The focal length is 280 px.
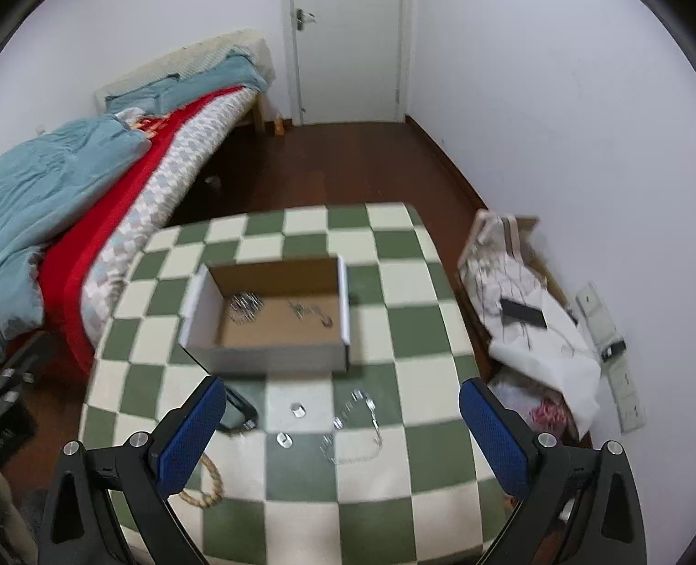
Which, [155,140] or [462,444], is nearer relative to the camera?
[462,444]

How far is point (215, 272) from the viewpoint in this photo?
34.5cm

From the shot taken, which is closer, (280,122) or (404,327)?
(404,327)

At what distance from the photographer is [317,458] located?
254 millimetres

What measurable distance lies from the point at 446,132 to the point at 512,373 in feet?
4.740

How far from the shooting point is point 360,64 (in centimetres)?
170.5

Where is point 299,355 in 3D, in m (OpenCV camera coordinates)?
(-0.050, 0.074, 0.279)

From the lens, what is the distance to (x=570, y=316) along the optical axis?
64.0 cm

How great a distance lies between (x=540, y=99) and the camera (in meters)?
0.643

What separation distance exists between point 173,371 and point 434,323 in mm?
359

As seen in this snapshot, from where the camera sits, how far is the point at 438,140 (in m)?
1.635

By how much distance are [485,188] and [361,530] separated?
1.365 metres

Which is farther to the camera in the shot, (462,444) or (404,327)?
(404,327)

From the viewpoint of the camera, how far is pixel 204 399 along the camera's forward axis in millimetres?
84

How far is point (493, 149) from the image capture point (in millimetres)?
1026

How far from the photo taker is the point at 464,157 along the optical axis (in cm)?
131.6

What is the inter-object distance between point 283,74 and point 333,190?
1273 millimetres

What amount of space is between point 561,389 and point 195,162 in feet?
4.028

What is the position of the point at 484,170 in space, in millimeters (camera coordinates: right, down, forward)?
(645, -539, 1151)

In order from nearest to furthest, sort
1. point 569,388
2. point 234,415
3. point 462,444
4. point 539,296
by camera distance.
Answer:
point 462,444, point 234,415, point 569,388, point 539,296

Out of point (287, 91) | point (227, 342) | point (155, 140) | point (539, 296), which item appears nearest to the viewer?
point (227, 342)

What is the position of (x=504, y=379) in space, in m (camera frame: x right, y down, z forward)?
(0.437, 0.263, 0.660)

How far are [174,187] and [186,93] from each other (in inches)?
51.88
